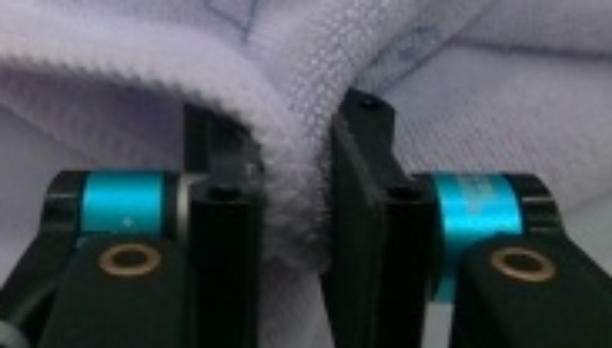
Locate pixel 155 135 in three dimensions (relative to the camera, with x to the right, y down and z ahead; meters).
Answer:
(-0.024, -0.006, 0.113)

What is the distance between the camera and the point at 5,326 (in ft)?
0.209

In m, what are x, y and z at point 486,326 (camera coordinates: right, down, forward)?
(0.016, 0.013, 0.068)

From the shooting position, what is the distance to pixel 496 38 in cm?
14.5

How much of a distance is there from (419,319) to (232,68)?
0.041 meters

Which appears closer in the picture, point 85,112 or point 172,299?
point 172,299

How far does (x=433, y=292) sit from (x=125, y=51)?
0.051 meters

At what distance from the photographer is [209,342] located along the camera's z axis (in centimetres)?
8.0

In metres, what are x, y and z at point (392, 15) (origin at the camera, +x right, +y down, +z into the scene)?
(0.013, -0.024, 0.111)

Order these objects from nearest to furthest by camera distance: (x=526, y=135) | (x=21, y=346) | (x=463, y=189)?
(x=21, y=346) < (x=463, y=189) < (x=526, y=135)

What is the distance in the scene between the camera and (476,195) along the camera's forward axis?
3.26 inches

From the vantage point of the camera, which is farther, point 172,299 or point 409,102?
point 409,102

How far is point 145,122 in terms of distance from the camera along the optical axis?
0.365 ft

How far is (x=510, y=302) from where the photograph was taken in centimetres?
6.7

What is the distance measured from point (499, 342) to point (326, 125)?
43mm

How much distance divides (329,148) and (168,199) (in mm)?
26

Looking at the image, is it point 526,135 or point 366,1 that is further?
point 526,135

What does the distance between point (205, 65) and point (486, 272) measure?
0.156ft

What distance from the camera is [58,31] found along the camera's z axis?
101mm

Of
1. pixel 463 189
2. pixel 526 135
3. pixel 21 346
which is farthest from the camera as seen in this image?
pixel 526 135

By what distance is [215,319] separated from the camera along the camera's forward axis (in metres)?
0.079

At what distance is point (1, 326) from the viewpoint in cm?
6.3

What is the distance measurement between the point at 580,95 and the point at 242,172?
82mm
